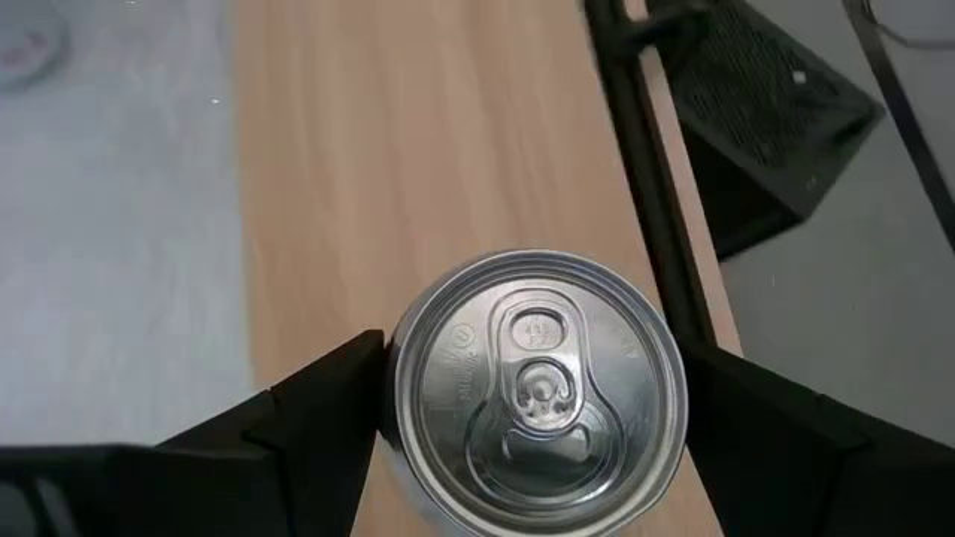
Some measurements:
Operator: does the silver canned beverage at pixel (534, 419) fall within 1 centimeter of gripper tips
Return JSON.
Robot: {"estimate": false}
